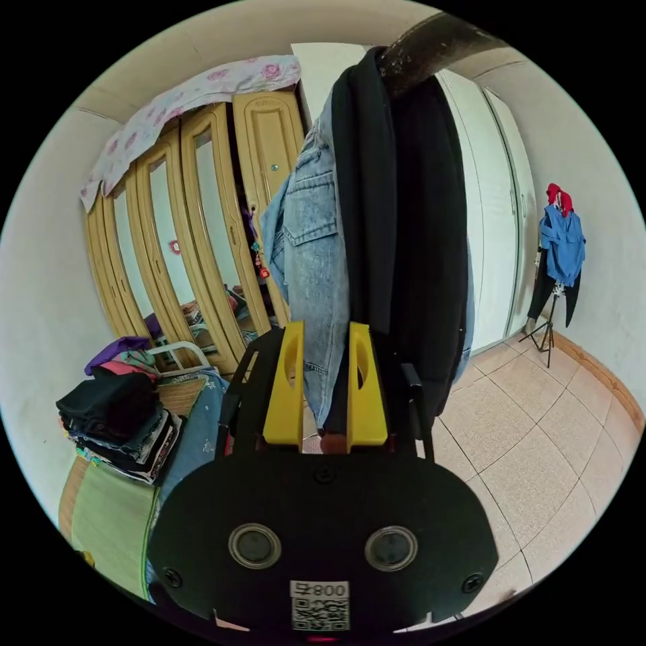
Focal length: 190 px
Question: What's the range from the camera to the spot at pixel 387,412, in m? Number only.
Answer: 0.068

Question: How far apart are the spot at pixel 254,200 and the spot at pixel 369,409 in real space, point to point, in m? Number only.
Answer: 0.956

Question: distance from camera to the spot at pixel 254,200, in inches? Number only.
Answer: 28.2

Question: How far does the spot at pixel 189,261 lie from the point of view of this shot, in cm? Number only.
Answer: 81.1

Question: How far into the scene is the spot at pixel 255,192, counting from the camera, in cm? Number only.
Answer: 69.9

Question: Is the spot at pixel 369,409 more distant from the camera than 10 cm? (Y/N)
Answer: N

